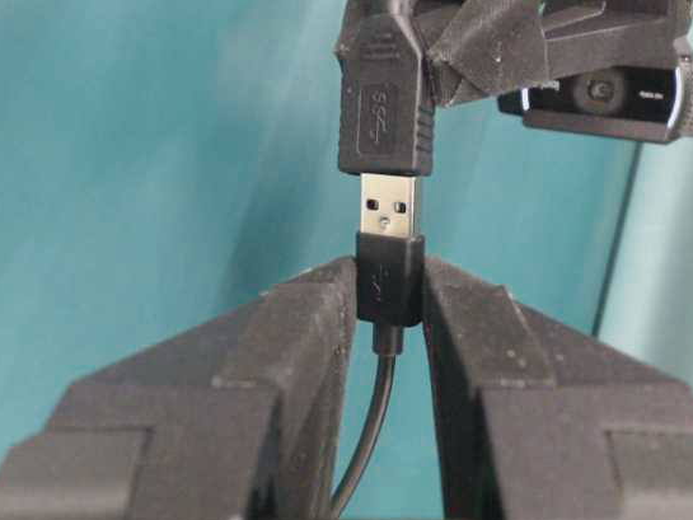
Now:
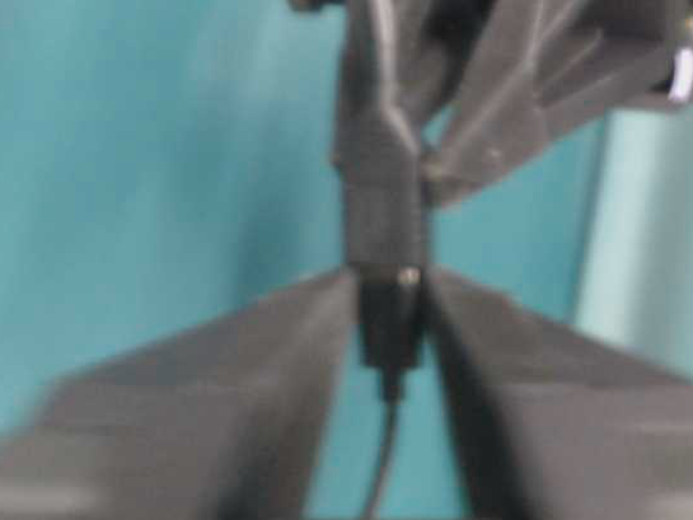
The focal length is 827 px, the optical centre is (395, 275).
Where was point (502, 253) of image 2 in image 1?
[528, 289]
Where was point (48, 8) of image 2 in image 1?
[156, 5]
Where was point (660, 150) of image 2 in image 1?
[682, 211]
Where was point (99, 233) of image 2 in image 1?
[172, 217]
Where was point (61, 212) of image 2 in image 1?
[142, 193]
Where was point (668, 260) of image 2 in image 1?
[680, 318]
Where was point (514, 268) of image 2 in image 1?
[537, 306]
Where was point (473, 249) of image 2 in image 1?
[502, 282]
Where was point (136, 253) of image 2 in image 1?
[202, 241]
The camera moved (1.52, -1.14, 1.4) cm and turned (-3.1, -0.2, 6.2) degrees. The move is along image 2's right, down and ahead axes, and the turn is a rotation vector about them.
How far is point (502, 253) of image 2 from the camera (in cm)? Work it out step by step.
Same point in image 1: (528, 289)
Lens distortion: small
With the camera's turn undone = (528, 289) rotated by (3.1, 0.2, -6.2) degrees = (529, 230)
Disparity in x = 529 - 502 = 27 px
Pixels from centre = 529 - 395 = 134 px
Depth = (focal length · move right - pixels from centre · move ahead) / disparity = (827 · 1.52 - 134 · 1.4) / 27 = (1257.04 - 187.6) / 27 = 1069.44 / 27 = 39.6 cm
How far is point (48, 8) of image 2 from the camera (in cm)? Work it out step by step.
Same point in image 1: (156, 5)
Lens distortion: small
With the camera's turn undone = (156, 5) rotated by (3.1, 0.2, -6.2) degrees = (124, -17)
Disparity in x = 124 - 48 = 76 px
Pixels from centre = 124 - 395 = -271 px
Depth = (focal length · move right - pixels from centre · move ahead) / disparity = (827 · 1.52 - (-271) · 1.4) / 76 = (1257.04 - (-379.4)) / 76 = 1636.44 / 76 = 21.5 cm
